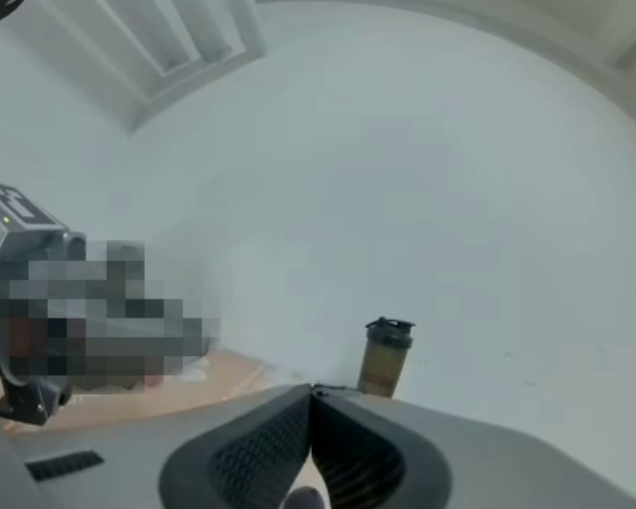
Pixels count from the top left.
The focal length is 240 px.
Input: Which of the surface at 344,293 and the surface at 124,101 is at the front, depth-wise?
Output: The surface at 344,293.
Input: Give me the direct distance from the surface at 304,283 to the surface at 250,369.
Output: 26.8 centimetres.
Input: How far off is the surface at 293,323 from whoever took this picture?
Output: 64.1 centimetres.
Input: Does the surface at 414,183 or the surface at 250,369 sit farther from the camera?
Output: The surface at 414,183.
